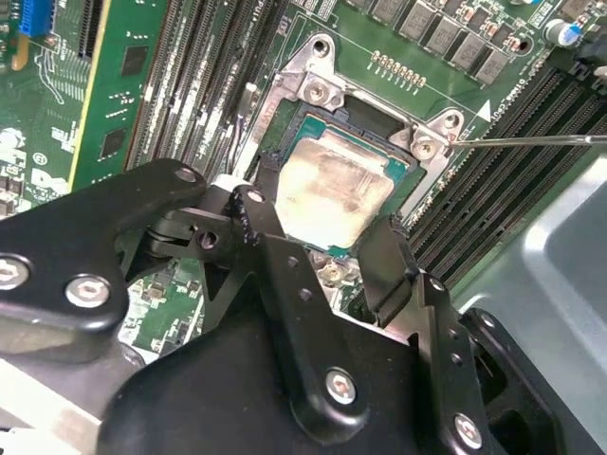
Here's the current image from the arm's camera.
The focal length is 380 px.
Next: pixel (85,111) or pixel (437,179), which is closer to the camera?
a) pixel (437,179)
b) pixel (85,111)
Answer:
b) pixel (85,111)
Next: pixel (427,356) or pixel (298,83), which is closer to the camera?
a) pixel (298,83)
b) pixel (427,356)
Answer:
b) pixel (427,356)
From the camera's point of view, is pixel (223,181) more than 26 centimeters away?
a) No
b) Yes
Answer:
a) No
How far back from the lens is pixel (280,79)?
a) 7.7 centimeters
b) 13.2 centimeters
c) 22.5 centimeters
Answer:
b) 13.2 centimeters
